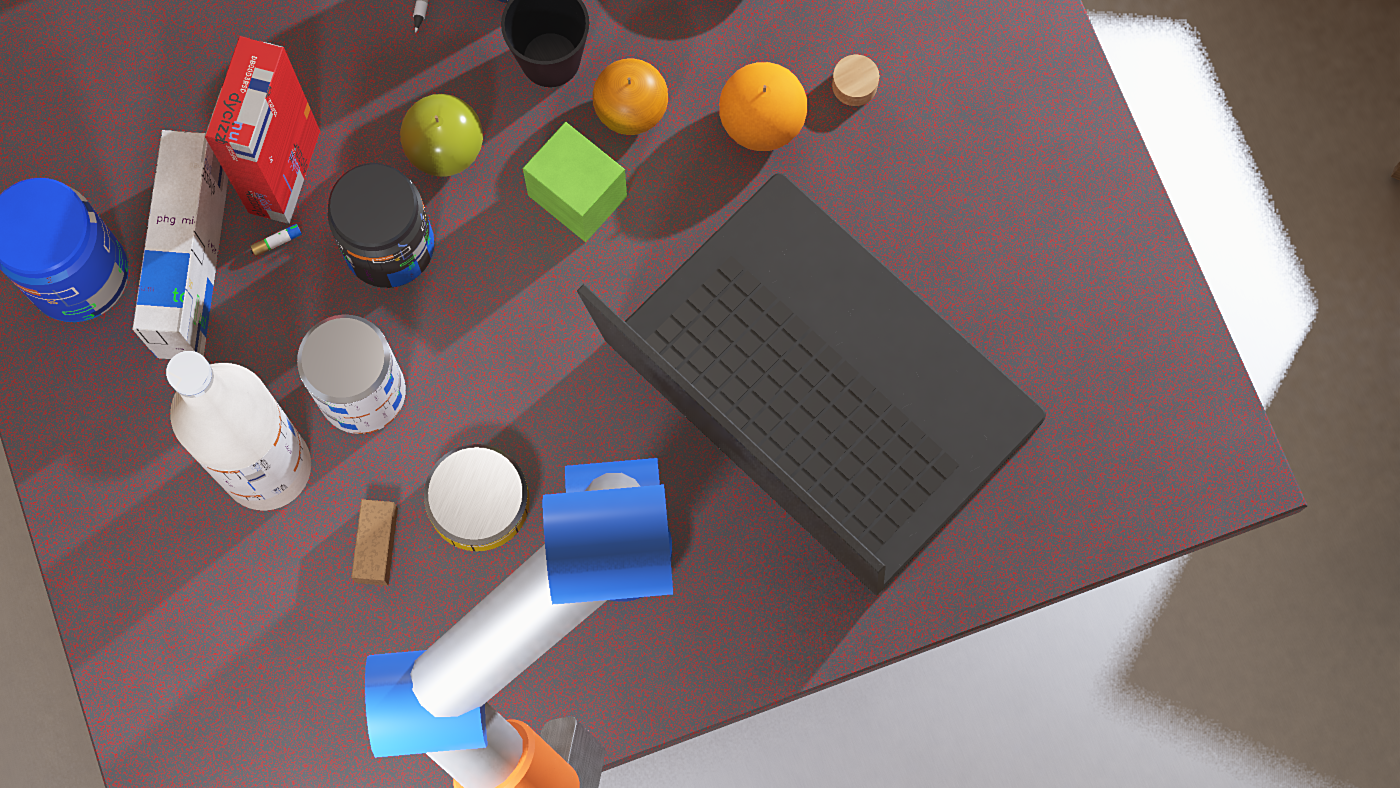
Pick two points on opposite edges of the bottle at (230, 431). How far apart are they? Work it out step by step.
Physical size ≈ 7.3 cm
Endpoints: (198, 461), (270, 394)
Size in pixels = √((270 − 198)² + (461 − 394)²) = 98 px
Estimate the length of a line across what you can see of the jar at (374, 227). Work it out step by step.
Physical size ≈ 7.5 cm
Endpoints: (336, 240), (424, 210)
Size in pixels = √((424 − 336)² + (240 − 210)²) = 93 px
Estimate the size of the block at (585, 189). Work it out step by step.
Physical size ≈ 8.3 cm
Endpoints: (538, 151), (612, 211)
Size in pixels = √((612 − 538)² + (211 − 151)²) = 95 px
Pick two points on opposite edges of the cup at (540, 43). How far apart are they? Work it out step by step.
Physical size ≈ 7.1 cm
Endpoints: (506, 43), (584, 43)
Size in pixels = 584 − 506 = 78 px
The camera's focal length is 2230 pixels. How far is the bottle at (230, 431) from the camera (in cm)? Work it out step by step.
Distance = focal length × physical size / size in pixels = 2230 × 7.3 / 98 = 166.1 cm
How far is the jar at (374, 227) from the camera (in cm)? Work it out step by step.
Distance = focal length × physical size / size in pixels = 2230 × 7.5 / 93 = 179.8 cm
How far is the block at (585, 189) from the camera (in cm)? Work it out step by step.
Distance = focal length × physical size / size in pixels = 2230 × 8.3 / 95 = 194.8 cm
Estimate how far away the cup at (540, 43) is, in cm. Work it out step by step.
Distance = focal length × physical size / size in pixels = 2230 × 7.1 / 78 = 203.0 cm
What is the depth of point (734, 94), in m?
1.88
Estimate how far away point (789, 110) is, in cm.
187.9
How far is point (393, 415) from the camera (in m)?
1.86
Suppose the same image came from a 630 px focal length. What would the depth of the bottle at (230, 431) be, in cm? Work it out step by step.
Distance = focal length × physical size / size in pixels = 630 × 7.3 / 98 = 46.9 cm
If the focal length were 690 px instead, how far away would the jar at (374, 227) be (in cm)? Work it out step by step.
Distance = focal length × physical size / size in pixels = 690 × 7.5 / 93 = 55.6 cm
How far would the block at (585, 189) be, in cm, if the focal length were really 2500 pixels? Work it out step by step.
Distance = focal length × physical size / size in pixels = 2500 × 8.3 / 95 = 218.4 cm
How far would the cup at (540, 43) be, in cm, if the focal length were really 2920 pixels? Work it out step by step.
Distance = focal length × physical size / size in pixels = 2920 × 7.1 / 78 = 265.8 cm
